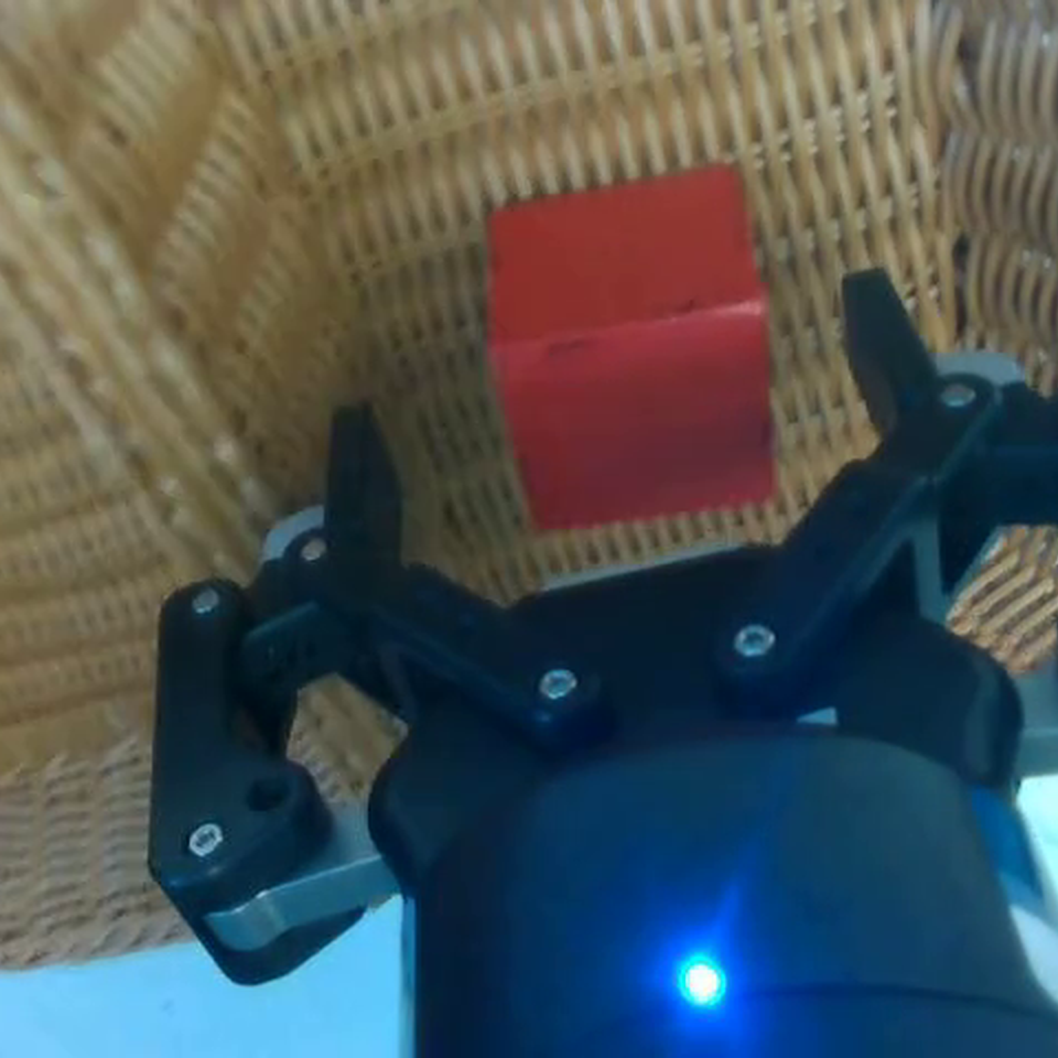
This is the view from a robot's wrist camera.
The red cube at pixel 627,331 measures 49 millimetres across.
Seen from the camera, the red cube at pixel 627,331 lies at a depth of 242 millimetres.
